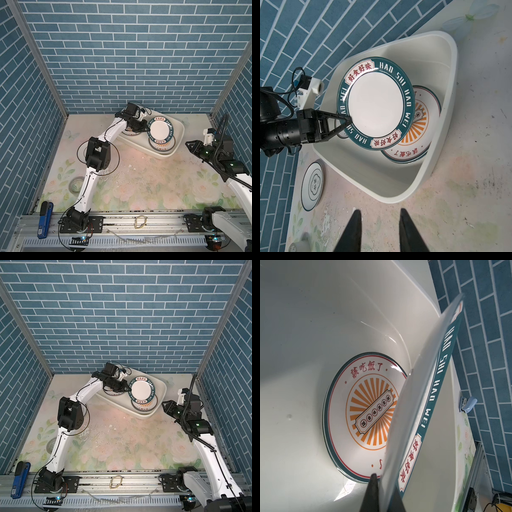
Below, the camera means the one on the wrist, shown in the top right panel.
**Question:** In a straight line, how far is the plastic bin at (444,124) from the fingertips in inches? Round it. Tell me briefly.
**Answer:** Looks like 7 inches.

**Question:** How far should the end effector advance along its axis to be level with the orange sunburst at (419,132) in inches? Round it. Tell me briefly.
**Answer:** Looks like 9 inches.

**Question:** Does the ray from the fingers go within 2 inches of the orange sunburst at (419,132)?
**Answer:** No

